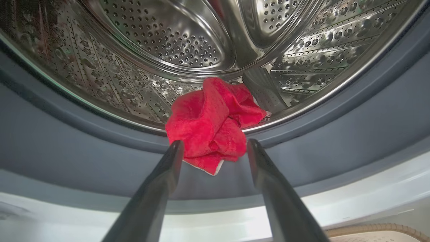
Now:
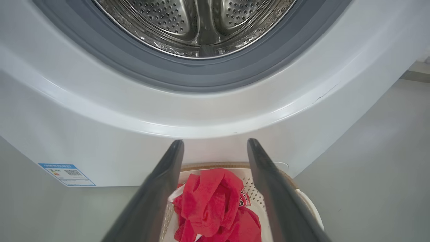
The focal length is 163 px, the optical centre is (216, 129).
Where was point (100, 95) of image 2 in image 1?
hidden
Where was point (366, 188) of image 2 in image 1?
out of view
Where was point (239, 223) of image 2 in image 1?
out of view
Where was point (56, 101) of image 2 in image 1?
out of view
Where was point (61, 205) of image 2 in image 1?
out of view
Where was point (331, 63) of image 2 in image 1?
out of view
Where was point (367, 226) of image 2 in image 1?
out of view
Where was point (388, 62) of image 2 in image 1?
out of view
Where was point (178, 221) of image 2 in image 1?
out of view
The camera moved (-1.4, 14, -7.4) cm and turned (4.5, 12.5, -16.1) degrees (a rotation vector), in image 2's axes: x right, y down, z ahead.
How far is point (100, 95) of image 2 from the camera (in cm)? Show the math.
Same point in image 1: hidden, so can't triangulate
Depth ≈ 21.9 cm
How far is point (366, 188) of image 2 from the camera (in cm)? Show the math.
Same point in image 1: out of view, so can't triangulate
Depth ≈ 52.7 cm
